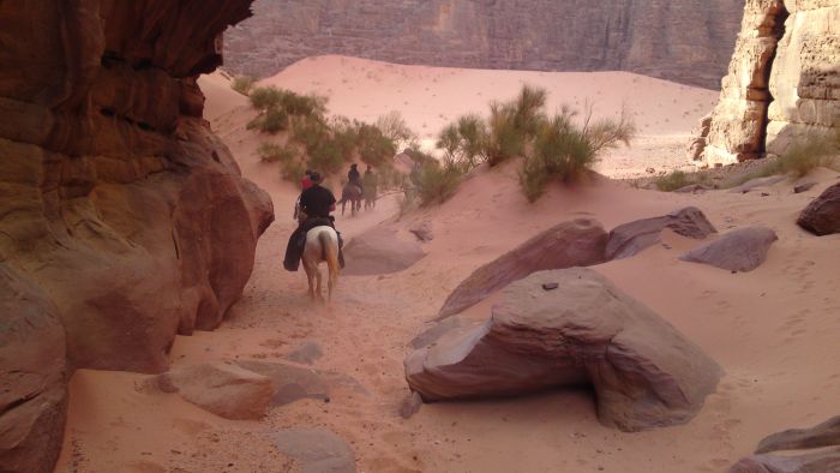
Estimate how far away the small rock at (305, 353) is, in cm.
681.4
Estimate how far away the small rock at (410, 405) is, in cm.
547.3
